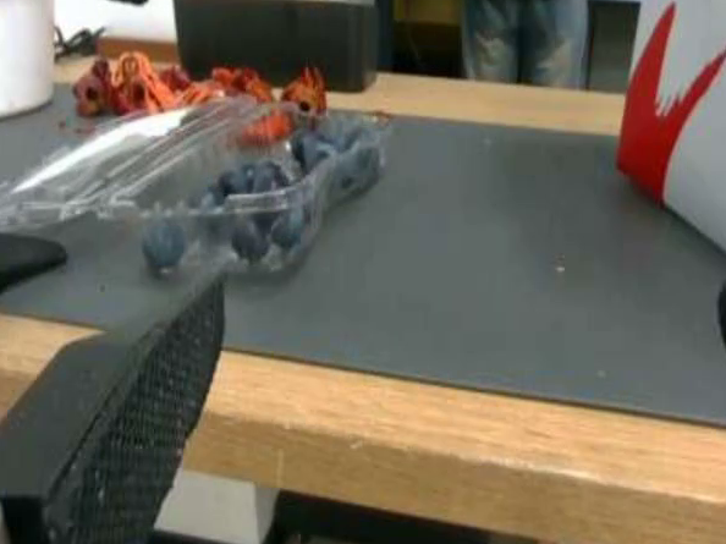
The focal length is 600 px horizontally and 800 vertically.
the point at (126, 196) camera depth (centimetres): 32.4
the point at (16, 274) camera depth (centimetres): 28.6
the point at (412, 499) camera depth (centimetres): 20.5
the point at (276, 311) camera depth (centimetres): 27.2
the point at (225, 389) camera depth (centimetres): 22.7
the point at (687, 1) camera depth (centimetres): 33.3
